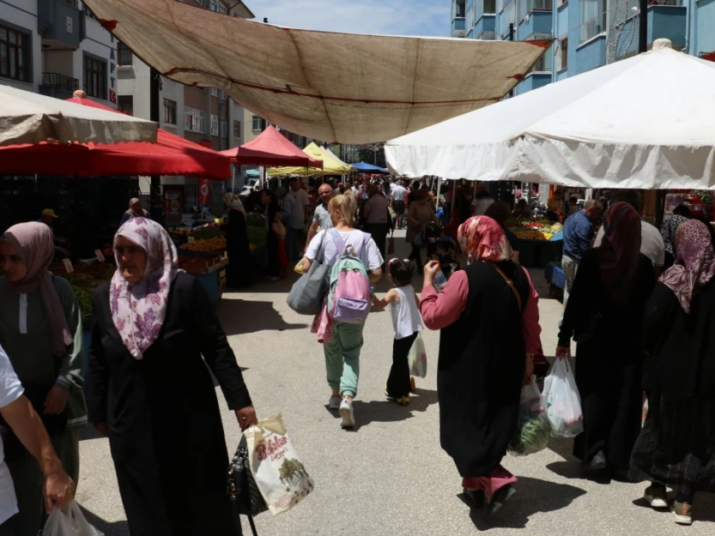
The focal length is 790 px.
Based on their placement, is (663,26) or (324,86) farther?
(663,26)

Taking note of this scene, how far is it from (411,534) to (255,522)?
924 millimetres

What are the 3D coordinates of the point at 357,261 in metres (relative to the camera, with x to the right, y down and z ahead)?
(0.00, -0.05, 6.22)

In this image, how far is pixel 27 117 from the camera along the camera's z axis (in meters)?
5.89

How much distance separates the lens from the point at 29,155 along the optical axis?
29.9ft

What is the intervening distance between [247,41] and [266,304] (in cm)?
455

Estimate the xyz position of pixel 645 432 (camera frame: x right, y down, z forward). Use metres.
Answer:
(1.72, 0.98, 4.72)

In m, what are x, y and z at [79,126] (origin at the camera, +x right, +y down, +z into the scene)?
(-2.25, -1.14, 6.35)

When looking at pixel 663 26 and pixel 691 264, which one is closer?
pixel 691 264

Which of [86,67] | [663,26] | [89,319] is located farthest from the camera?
[86,67]

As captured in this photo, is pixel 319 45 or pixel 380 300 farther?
pixel 319 45

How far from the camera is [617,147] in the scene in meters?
4.95

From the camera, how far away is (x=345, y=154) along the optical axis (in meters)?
73.6

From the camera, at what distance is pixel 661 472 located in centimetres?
462

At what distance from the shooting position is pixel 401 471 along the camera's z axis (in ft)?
17.4

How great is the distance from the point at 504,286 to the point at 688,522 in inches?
67.4

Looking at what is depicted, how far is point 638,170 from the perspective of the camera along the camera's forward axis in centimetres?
495

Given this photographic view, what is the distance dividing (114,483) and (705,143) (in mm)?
4275

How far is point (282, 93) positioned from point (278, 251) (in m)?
4.66

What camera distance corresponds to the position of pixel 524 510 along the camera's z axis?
15.4ft

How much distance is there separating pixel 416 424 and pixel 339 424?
614 mm

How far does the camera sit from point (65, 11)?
2865 centimetres

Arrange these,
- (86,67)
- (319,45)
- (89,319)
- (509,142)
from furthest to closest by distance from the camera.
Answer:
(86,67), (319,45), (89,319), (509,142)
